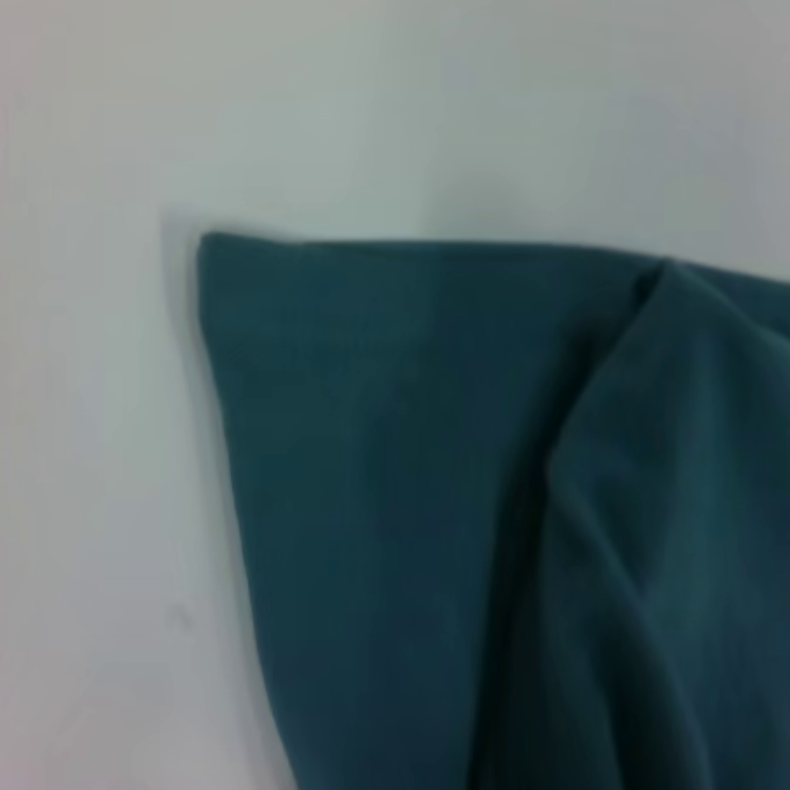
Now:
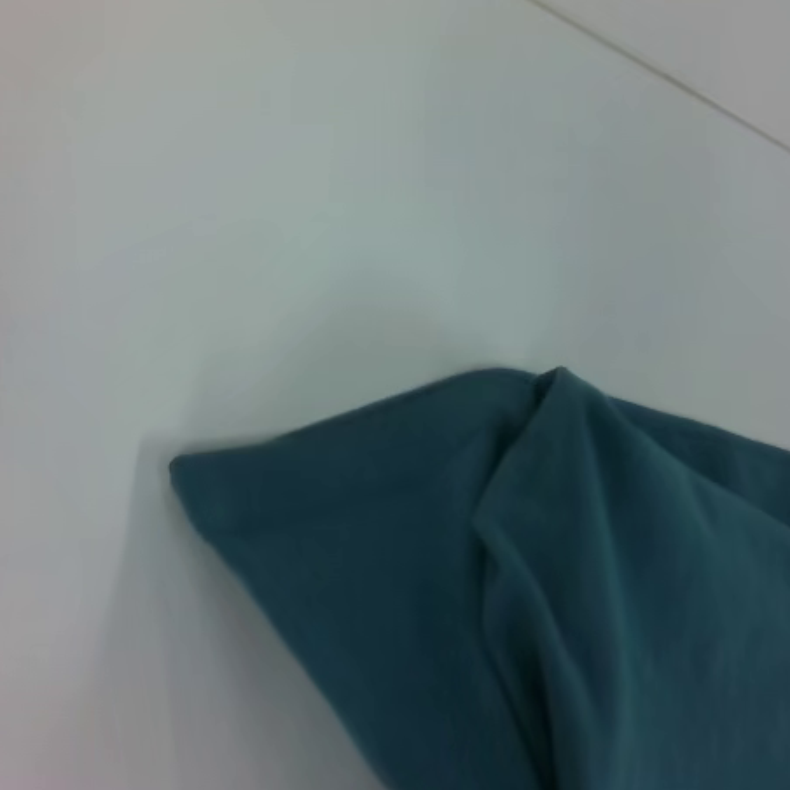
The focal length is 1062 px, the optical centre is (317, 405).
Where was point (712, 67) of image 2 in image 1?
out of view
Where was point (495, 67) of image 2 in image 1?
out of view
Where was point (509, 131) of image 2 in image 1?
out of view
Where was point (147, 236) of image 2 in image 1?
out of view
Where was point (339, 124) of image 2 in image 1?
out of view
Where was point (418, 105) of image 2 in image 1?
out of view
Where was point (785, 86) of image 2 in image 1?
out of view
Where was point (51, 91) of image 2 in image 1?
out of view
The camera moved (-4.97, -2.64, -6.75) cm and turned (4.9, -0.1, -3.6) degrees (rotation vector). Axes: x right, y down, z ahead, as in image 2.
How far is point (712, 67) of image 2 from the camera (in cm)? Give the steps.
Match in image 1: out of view, so can't triangulate
Depth ~ 37.1 cm
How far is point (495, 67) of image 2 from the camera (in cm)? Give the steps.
Match in image 1: out of view, so can't triangulate
Depth ~ 32.4 cm
